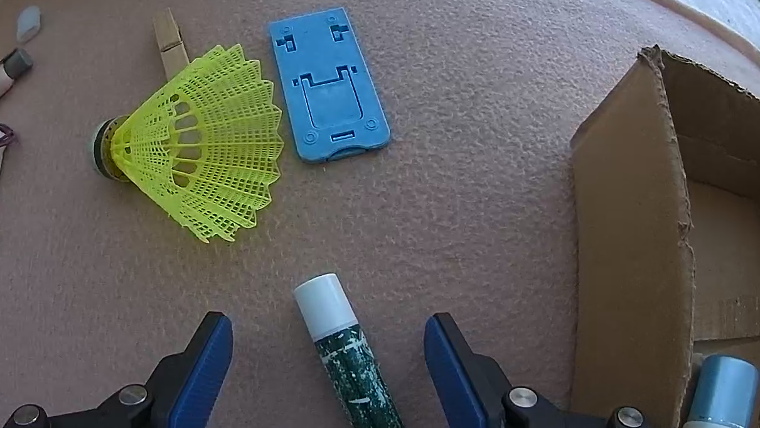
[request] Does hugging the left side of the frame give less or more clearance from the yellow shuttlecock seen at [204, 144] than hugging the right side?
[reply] Less.
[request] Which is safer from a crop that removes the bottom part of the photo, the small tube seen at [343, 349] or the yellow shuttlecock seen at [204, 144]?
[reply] The yellow shuttlecock.
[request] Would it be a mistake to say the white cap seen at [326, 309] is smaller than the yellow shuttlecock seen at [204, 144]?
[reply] No.
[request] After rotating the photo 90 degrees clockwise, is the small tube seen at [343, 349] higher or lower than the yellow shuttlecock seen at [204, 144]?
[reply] Lower.
